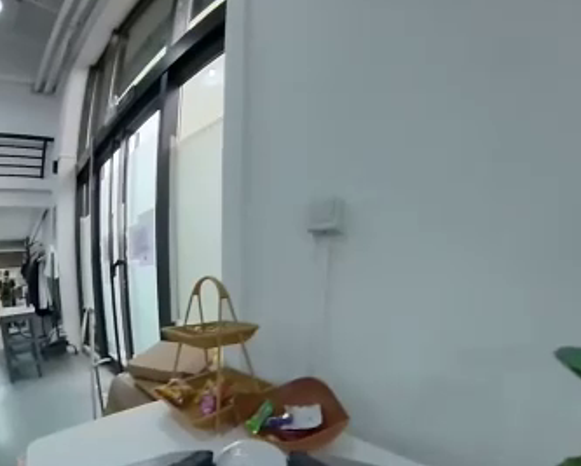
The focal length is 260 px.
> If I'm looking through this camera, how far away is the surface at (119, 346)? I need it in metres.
2.11 metres.
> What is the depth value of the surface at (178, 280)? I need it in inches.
I'd say 65 inches.
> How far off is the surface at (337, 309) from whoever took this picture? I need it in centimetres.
About 65 centimetres.
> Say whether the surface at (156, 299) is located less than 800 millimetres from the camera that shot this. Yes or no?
no
